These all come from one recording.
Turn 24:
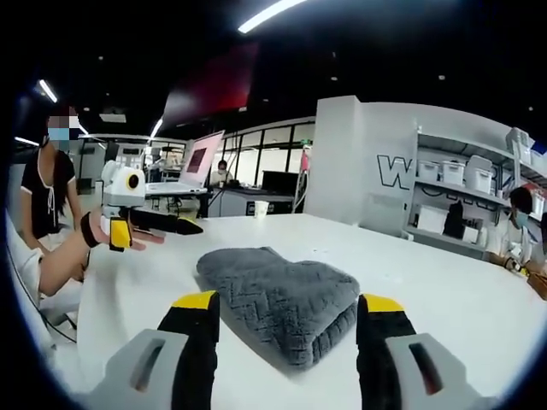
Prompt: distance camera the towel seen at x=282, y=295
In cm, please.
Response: 19.4 cm.

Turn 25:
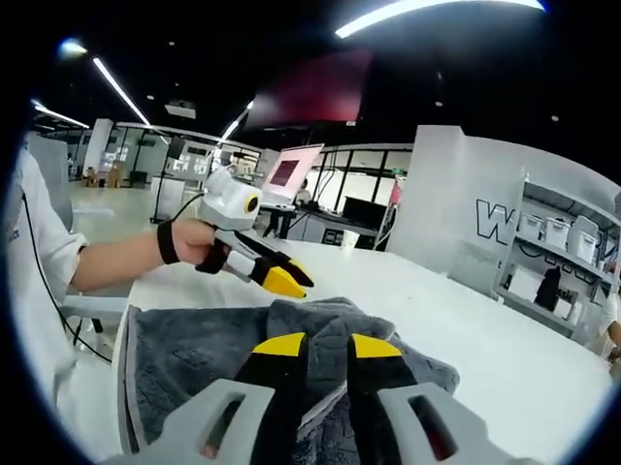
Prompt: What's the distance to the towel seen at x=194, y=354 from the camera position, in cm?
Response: 14.2 cm.

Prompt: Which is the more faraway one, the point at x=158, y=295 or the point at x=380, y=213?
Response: The point at x=380, y=213.

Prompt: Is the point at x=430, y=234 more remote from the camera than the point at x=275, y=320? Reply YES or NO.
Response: YES.

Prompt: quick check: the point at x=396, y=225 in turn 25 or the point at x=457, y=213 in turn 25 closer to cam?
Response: The point at x=457, y=213 in turn 25.

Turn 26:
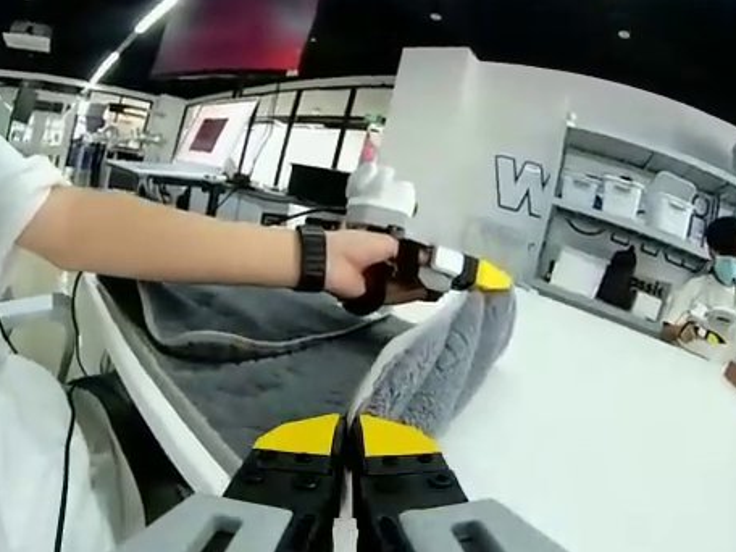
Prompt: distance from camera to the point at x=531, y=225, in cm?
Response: 263.9 cm.

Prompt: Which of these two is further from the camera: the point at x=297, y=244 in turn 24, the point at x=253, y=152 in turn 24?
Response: The point at x=253, y=152 in turn 24.

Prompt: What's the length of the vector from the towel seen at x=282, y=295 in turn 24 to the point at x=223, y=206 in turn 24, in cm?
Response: 257.0 cm.

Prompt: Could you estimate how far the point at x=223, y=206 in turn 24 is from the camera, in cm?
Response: 259.0 cm.

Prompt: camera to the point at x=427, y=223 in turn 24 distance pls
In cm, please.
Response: 161.9 cm.

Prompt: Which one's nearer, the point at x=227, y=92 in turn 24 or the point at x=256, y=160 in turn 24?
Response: The point at x=227, y=92 in turn 24.

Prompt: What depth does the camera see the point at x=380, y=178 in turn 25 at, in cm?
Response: 385.1 cm.

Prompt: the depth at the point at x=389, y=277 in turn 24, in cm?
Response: 38.7 cm.

